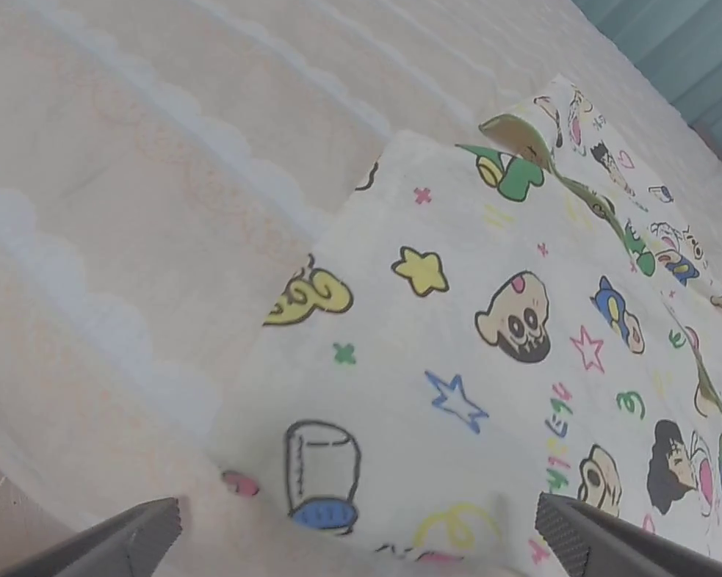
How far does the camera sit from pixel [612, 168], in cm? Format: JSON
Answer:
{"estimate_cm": 31.6}
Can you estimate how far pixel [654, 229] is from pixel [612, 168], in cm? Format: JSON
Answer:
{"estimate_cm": 6.9}
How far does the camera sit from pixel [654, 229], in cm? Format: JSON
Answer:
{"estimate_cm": 29.5}
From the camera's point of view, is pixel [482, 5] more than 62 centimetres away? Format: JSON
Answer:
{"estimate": false}
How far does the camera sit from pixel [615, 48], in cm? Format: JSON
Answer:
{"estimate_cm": 89.8}
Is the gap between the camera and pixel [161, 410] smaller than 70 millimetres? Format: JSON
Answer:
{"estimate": false}
